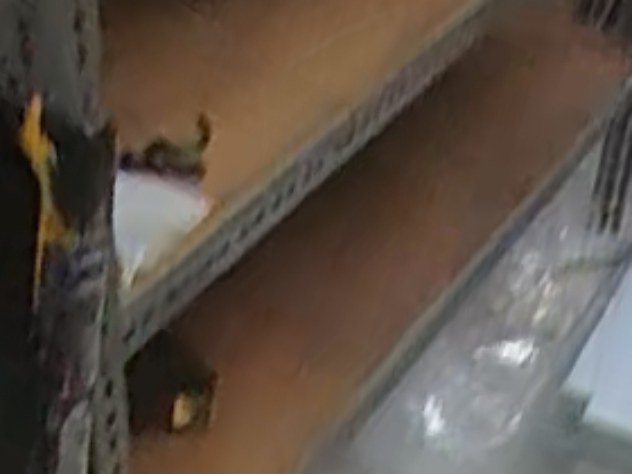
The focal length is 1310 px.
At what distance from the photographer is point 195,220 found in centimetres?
95.4

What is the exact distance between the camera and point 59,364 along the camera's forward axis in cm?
75.6

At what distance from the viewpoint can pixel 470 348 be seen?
1647 millimetres

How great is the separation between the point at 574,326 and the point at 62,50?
1434mm

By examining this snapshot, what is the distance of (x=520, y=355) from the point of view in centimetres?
162.4

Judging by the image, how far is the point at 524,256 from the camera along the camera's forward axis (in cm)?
179.0

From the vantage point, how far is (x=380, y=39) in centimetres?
102.3

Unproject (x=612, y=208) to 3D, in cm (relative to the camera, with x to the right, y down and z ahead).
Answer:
(45.3, -4.2, 198.8)

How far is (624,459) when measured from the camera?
1.55m

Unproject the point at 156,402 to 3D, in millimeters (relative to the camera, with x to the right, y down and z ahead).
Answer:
(-153, 160, 1252)

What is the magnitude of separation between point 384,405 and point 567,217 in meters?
0.52

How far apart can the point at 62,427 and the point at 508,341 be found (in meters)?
0.96

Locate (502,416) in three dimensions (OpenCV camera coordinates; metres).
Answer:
(0.232, 0.224, 1.613)

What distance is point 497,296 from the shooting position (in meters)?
1.82

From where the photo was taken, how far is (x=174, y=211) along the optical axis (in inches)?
37.95
